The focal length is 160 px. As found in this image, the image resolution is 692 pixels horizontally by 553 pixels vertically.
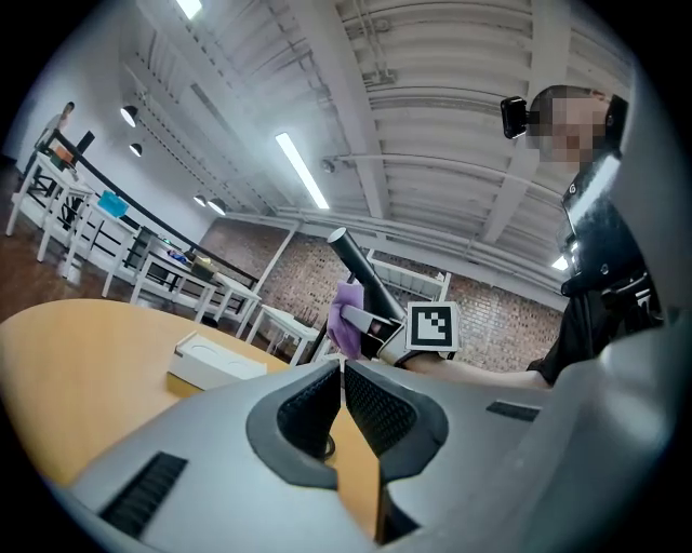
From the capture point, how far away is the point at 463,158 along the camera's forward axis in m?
1.266

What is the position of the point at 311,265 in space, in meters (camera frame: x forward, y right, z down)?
(2.968, -0.585, -0.182)

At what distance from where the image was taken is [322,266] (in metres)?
2.892

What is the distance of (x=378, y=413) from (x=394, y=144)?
2208 millimetres

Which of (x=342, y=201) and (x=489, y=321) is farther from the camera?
(x=342, y=201)

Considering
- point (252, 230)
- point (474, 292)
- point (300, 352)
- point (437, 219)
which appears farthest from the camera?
point (252, 230)

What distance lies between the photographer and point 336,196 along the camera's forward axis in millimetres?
2790

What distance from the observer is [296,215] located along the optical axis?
3.223 metres

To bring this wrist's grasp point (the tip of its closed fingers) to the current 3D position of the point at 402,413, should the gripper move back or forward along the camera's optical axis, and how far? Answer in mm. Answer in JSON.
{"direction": "back", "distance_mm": 47}

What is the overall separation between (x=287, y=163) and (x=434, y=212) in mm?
2551

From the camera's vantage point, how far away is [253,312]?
9.686ft

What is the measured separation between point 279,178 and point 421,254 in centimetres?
279.1

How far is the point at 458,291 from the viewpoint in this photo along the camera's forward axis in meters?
2.033

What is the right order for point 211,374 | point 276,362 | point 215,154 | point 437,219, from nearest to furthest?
point 211,374 → point 276,362 → point 437,219 → point 215,154

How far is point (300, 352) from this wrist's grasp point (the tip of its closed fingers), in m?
1.746

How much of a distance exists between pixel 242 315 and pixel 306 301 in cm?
145.0

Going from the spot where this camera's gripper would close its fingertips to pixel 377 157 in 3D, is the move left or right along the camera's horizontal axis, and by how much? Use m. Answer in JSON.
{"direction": "right", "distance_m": 0.332}

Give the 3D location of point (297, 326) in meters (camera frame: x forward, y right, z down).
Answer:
(1.797, -0.527, 0.598)

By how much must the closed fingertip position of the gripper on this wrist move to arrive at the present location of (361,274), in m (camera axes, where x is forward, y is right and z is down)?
(0.217, 0.028, -0.054)

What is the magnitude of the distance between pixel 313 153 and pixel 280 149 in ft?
2.060

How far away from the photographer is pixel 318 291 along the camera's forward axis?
2.718 metres

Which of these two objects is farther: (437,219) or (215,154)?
(215,154)

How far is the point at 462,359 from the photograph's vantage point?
1685 mm

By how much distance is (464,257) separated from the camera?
2.184 m

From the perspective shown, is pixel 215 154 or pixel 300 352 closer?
pixel 300 352

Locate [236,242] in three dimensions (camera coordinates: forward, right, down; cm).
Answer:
(407.5, -302.0, -91.7)

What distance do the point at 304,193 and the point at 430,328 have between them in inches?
135.47
